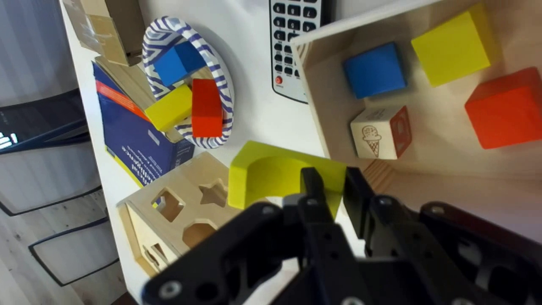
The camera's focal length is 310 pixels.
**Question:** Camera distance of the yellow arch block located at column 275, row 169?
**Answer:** 18 cm or so.

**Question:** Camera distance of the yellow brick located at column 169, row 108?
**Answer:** 38 cm or so.

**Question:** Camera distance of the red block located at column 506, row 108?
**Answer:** 17 cm or so.

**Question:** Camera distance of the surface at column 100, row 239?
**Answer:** 206 cm or so.

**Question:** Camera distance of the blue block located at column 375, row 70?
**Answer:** 21 cm or so.

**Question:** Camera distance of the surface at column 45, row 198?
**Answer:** 139 cm or so.

